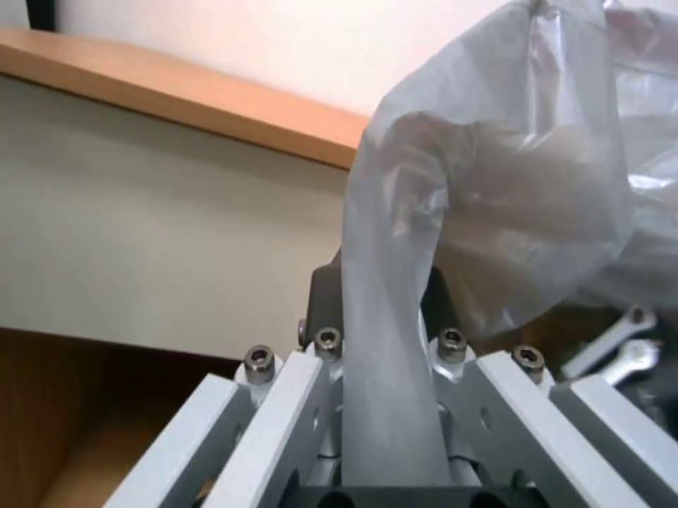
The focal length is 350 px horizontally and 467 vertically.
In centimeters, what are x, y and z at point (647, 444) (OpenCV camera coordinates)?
(6.0, 2.8, 6.7)

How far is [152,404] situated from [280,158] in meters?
0.421

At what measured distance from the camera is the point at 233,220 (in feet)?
0.868

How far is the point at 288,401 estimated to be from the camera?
79mm

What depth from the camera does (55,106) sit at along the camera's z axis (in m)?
0.223

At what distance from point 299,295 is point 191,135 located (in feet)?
0.406

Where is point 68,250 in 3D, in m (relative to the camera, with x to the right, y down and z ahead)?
(-0.197, 0.000, 0.251)

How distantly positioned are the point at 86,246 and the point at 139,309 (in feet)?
0.164

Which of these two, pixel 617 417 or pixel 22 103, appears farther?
pixel 22 103

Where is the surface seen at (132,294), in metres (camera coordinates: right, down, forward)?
(-0.160, 0.025, 0.268)

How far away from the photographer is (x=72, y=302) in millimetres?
262

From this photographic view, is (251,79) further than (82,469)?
Yes

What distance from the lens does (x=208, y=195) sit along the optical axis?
10.06 inches

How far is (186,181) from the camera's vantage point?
250mm

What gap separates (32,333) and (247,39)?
39.7 cm

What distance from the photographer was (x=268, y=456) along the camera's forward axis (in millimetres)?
66

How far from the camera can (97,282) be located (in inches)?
10.28

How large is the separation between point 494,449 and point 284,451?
0.050 m

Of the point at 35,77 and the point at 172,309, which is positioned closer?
the point at 35,77

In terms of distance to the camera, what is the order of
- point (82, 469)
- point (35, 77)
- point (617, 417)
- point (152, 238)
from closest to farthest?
point (617, 417) → point (35, 77) → point (152, 238) → point (82, 469)

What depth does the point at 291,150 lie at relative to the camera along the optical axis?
0.240 m

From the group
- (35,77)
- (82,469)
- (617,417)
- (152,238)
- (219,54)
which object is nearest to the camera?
(617,417)

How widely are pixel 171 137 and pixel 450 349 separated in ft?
0.715
